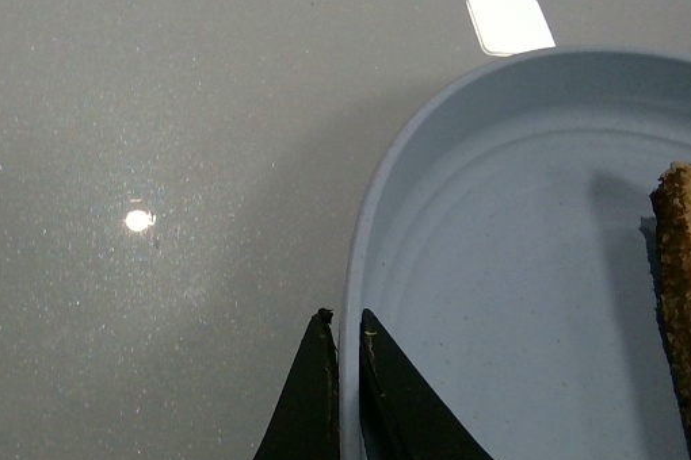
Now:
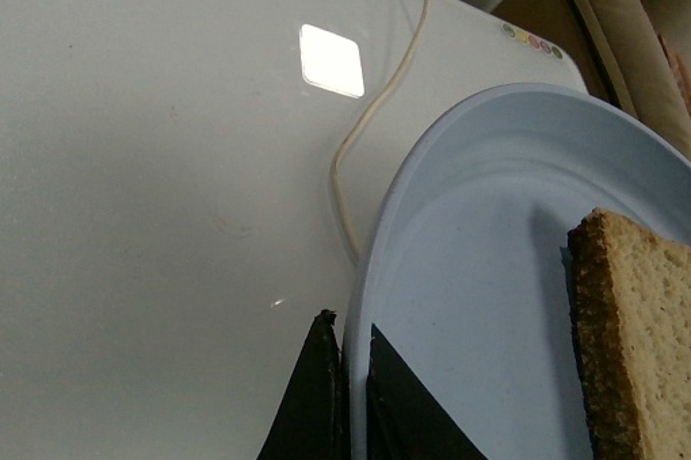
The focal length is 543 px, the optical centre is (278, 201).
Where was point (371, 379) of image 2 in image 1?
on the gripper
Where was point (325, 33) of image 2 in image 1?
out of view
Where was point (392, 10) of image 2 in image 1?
out of view
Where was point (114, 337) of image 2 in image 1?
out of view
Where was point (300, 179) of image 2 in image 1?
out of view
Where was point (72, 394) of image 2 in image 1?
out of view
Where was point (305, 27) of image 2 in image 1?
out of view
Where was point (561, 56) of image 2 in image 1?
out of view
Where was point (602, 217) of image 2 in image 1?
moved
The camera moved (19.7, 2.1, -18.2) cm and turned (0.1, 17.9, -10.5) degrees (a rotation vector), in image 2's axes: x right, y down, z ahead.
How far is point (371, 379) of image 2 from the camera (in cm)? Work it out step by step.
In image 1: it moves with the camera, so can't triangulate
Estimated depth ≈ 7.9 cm
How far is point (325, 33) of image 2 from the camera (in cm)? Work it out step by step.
In image 1: out of view, so can't triangulate
Estimated depth ≈ 56.8 cm
